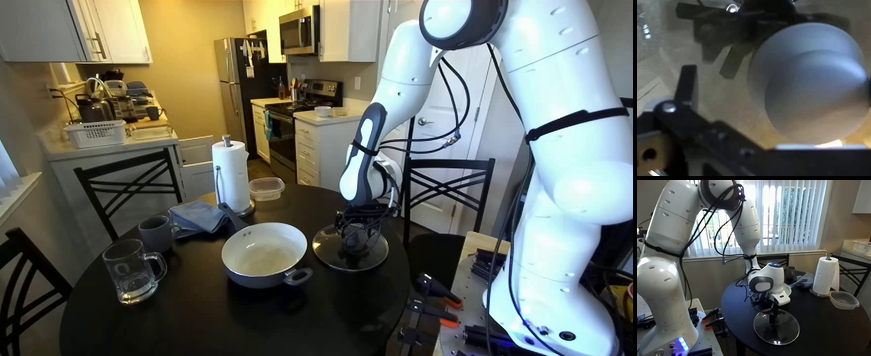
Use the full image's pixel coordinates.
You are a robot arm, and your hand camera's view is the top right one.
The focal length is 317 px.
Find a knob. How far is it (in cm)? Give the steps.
Location: (817, 98)
Edge pixels: (756, 97), (864, 69)
Size in pixels = √((864 − 756)² + (97 − 69)²) = 112 px
Actual size ≈ 5.5 cm
Distance = focal length × actual size ÷ size in pixels = 317 × 5.5 ÷ 112 = 15.6 cm
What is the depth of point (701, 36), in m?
0.210
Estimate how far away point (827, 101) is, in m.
0.153
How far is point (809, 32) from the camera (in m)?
0.166
